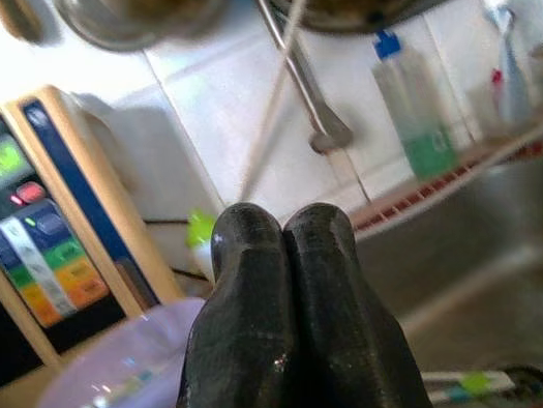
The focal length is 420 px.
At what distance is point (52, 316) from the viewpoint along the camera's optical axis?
14.52 inches

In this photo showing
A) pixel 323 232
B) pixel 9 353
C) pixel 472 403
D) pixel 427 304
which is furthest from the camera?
pixel 427 304

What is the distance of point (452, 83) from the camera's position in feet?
2.102

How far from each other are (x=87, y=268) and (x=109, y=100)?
247 mm

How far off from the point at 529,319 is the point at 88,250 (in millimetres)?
481

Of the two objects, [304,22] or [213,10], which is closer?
[213,10]

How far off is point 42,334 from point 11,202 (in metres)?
0.123

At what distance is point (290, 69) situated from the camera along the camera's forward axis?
0.556 m

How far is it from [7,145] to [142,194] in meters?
0.203

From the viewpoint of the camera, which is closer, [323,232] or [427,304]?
[323,232]

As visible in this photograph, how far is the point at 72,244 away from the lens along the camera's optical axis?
370 mm

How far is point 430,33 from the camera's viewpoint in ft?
2.056

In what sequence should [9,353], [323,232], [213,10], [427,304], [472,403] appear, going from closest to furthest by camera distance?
[323,232] → [9,353] → [472,403] → [213,10] → [427,304]

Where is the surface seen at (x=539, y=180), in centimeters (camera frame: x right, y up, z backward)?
(32.4, 2.8, -51.9)

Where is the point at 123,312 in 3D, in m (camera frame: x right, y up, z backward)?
(-0.141, -0.102, -0.386)

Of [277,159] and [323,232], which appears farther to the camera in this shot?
[277,159]

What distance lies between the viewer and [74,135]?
36.9 cm

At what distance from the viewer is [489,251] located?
55.8cm

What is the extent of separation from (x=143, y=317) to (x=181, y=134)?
0.262 m

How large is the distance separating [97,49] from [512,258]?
0.597 meters

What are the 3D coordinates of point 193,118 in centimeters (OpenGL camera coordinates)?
(-10.4, 11.3, -55.2)

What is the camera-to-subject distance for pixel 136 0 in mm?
444

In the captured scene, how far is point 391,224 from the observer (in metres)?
0.524
